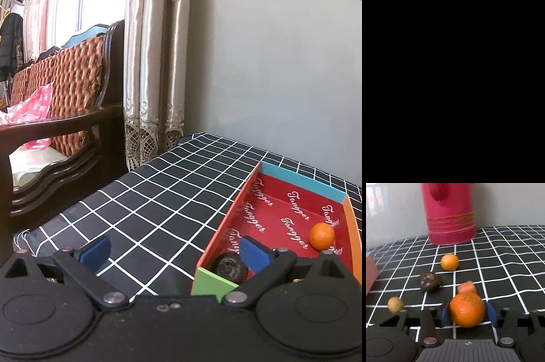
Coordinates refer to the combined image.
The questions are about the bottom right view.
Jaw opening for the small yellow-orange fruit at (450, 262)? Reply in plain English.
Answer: Roughly 3.4 centimeters.
